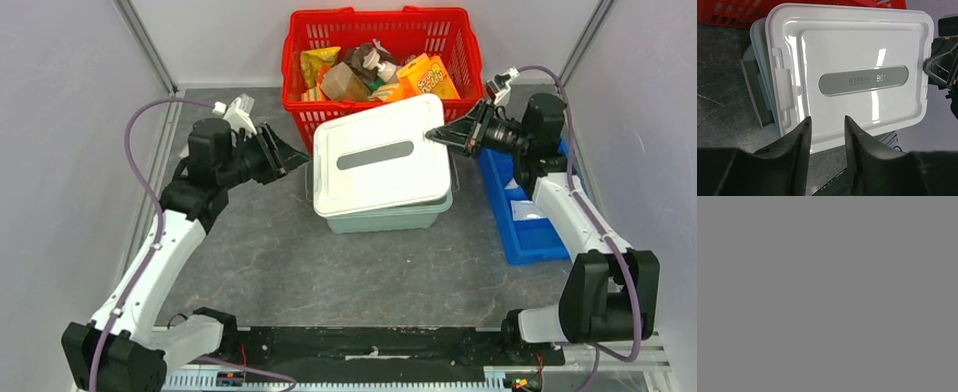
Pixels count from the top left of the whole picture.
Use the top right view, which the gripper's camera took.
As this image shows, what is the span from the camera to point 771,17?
7.56 inches

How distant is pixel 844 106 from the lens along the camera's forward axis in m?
0.25

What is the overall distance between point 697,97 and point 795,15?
0.23 m

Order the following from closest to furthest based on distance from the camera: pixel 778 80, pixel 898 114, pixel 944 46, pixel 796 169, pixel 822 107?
pixel 796 169 → pixel 778 80 → pixel 822 107 → pixel 898 114 → pixel 944 46

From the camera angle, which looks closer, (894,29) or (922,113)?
(894,29)

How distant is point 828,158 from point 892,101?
0.30 m

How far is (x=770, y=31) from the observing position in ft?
0.64

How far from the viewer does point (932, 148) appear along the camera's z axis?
0.03m

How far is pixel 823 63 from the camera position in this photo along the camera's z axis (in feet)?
0.74

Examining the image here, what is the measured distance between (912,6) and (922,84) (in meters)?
0.57

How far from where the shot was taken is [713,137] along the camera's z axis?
0.29 meters

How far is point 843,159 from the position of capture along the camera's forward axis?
54.7 centimetres

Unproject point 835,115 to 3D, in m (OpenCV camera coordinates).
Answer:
(0.009, 0.026, 0.248)

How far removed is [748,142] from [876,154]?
13.53 inches

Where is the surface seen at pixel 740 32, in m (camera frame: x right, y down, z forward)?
(-0.194, -0.144, 0.344)

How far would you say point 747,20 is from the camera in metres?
0.30

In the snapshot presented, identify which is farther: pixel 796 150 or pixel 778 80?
pixel 778 80
